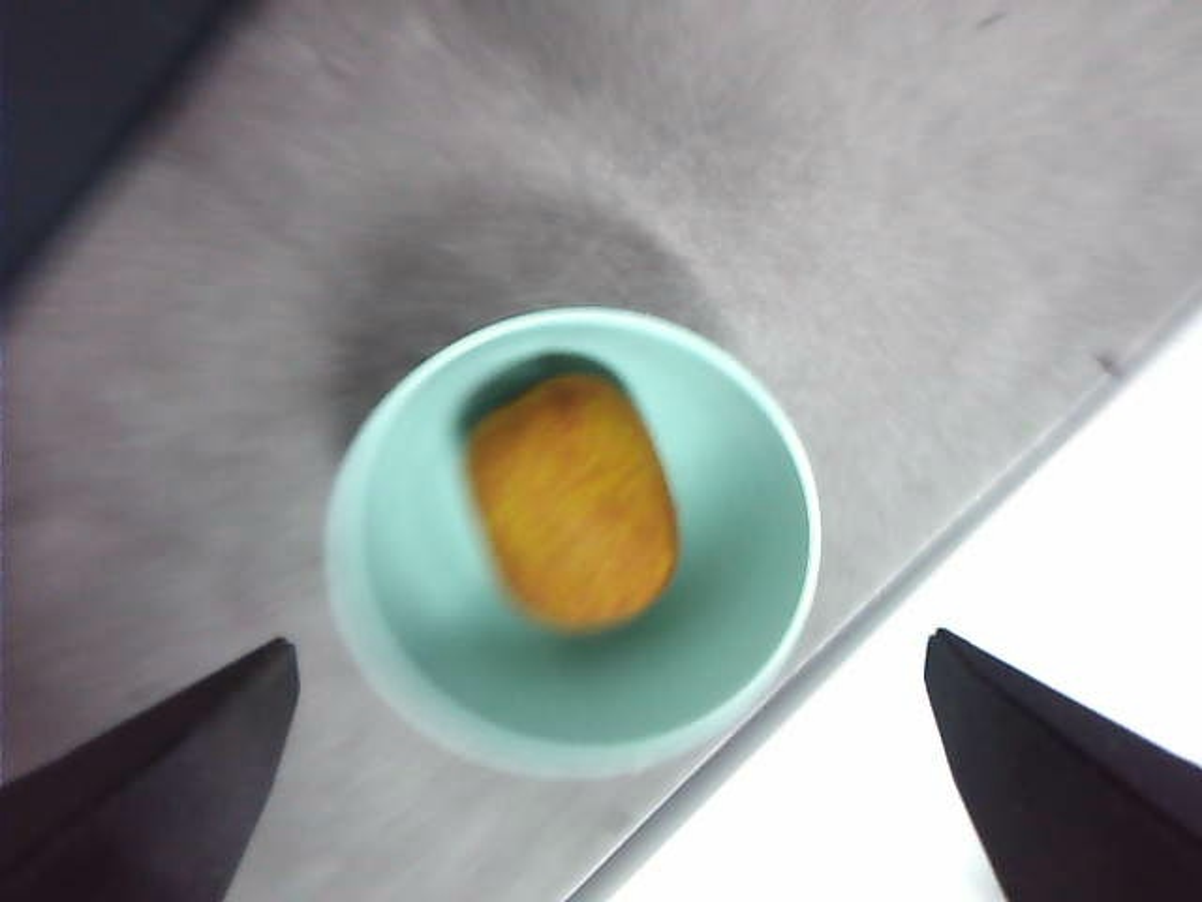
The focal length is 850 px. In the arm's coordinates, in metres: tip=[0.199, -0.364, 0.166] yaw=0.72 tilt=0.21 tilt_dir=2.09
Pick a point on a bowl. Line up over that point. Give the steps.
Bowl: at (754, 619)
Going straight down, the gripper lands at: (603, 505)
Gap right in the image ≈ 0.041 m
Gap up in the image ≈ -0.033 m
Image right, in the arm's axes = (cos(yaw), sin(yaw)) = (cos(0.72), sin(0.72)) = (0.752, 0.659)
Image up, in the arm's axes = (-sin(yaw), cos(yaw)) = (-0.659, 0.752)
Move = gap right × image right + gap up × image up = 0.041 × (0.752, 0.659) + (-0.033) × (-0.659, 0.752) = (0.053, 0.002) m
Goal = tip + move = (0.199, -0.364) + (0.053, 0.002) = (0.252, -0.362) m
Distance to move = √(0.053² + 0.002²) = 0.053 m
Lined up already (within 0.02 m)? 0.053 ≥ 0.02, so no
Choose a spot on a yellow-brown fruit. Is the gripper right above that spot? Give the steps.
Yellow-brown fruit: at (571, 500)
Going straight down, the gripper lands at: (603, 505)
Gap right in the image ≈ -0.009 m
Gap up in the image ≈ 0.001 m
Image right, in the arm's axes = (cos(yaw), sin(yaw)) = (cos(0.72), sin(0.72)) = (0.752, 0.659)
Image up, in the arm's axes = (-sin(yaw), cos(yaw)) = (-0.659, 0.752)
Move = gap right × image right + gap up × image up = -0.009 × (0.752, 0.659) + 0.001 × (-0.659, 0.752) = (-0.007, -0.005) m
Goal = tip + move = (0.199, -0.364) + (-0.007, -0.005) = (0.192, -0.369) m
Distance to move = √((-0.007)² + (-0.005)²) = 0.009 m
Lined up (within 0.02 m)? 0.009 < 0.02, so yes
